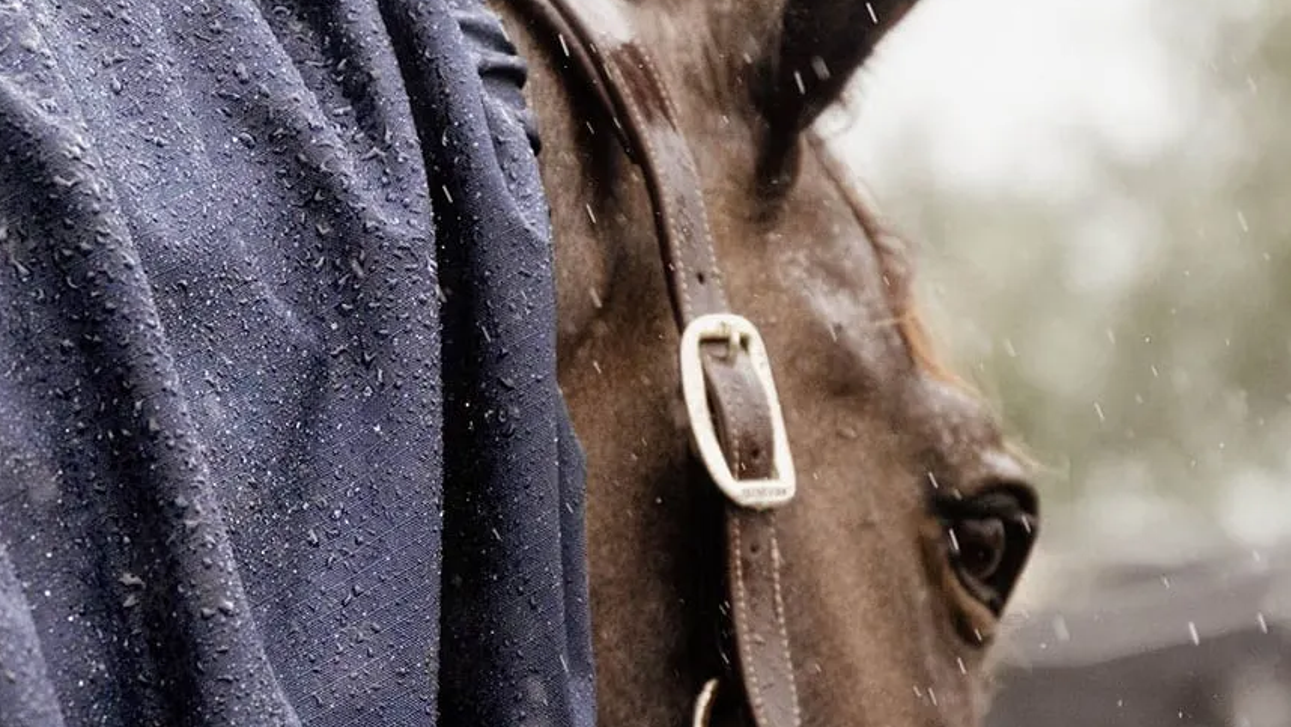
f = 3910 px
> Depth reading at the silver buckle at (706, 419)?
approximately 116.2 centimetres
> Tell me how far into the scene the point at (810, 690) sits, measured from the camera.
approximately 120.3 centimetres
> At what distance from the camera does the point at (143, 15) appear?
approximately 106.4 centimetres
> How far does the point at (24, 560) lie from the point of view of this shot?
approximately 99.2 centimetres
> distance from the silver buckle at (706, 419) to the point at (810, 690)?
approximately 9.8 centimetres
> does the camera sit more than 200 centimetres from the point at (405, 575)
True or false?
false
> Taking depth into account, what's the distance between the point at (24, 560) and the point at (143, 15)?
approximately 16.7 centimetres
